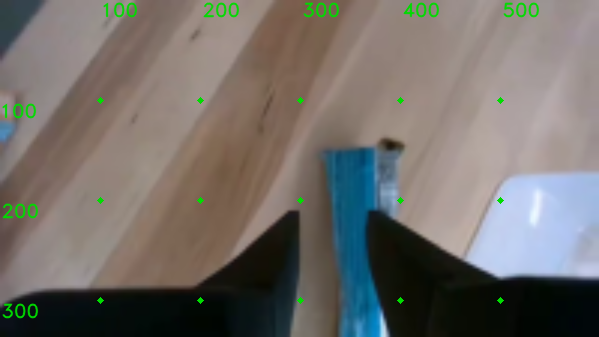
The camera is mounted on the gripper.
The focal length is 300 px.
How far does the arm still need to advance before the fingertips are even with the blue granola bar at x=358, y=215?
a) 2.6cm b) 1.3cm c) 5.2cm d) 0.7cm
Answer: a
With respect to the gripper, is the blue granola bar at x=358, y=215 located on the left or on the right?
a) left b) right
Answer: b
